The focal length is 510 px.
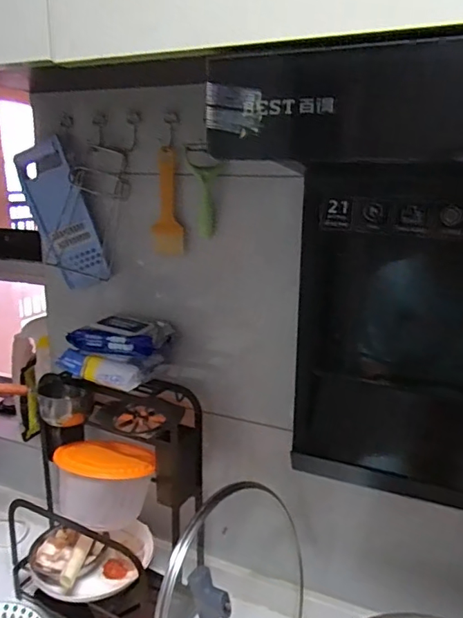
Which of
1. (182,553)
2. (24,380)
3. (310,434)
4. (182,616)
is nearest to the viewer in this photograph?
(182,553)

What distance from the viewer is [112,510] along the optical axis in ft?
2.757

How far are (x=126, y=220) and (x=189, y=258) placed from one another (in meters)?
0.131

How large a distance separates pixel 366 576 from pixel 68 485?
63.6cm

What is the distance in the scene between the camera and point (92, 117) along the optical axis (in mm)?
862

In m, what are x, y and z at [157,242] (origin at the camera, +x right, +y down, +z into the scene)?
(-0.120, -0.109, 0.821)

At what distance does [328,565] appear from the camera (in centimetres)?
106.1

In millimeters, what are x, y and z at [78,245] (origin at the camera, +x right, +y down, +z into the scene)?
(-269, -112, 892)

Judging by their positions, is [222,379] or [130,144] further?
[222,379]

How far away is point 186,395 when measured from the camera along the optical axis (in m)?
0.862

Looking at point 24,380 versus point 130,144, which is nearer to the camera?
point 130,144

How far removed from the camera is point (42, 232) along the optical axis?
912 millimetres

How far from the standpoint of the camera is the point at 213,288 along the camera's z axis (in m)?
0.875

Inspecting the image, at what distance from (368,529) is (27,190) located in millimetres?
954

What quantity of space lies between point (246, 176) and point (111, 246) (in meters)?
0.267

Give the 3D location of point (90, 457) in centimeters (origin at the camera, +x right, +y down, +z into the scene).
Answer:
(-23.5, 24.8, 85.8)

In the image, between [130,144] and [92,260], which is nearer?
[130,144]

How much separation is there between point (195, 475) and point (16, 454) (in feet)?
1.839

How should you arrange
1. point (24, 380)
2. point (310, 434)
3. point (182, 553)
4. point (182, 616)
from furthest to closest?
point (24, 380) → point (182, 616) → point (310, 434) → point (182, 553)

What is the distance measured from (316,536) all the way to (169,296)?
612mm

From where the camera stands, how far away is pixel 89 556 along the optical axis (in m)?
0.870

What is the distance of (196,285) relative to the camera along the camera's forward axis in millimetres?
869

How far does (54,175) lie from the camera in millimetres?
881
